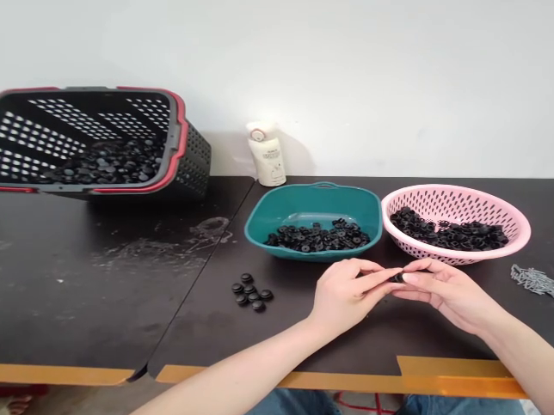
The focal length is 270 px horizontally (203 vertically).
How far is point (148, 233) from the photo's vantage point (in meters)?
0.593

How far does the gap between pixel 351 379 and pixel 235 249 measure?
0.328 m

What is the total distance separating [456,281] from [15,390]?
1.340 m

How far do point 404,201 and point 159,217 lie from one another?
51.2cm

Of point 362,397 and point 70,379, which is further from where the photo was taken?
point 362,397

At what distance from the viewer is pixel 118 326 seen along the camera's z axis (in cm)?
39.9

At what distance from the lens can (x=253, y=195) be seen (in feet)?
2.230

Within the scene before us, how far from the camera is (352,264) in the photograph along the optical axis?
11.73 inches

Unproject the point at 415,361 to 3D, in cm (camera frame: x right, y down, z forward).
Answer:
(16.3, 24.4, 27.4)

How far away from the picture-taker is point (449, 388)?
24.3 centimetres

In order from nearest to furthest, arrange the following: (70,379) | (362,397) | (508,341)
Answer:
(508,341), (70,379), (362,397)

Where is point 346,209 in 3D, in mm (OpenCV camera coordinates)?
(155, 6, 589)

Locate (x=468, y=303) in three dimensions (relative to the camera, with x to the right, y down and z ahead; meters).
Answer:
(0.206, 0.137, 0.248)

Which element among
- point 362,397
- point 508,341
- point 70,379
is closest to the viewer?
point 508,341

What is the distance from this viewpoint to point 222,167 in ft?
2.402

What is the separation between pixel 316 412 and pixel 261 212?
487 mm

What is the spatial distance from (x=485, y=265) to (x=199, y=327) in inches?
18.31

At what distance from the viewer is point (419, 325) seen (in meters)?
0.335

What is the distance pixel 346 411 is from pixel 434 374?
2.583ft

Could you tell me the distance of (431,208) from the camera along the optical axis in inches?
20.04

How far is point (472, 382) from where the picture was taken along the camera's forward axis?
0.241m
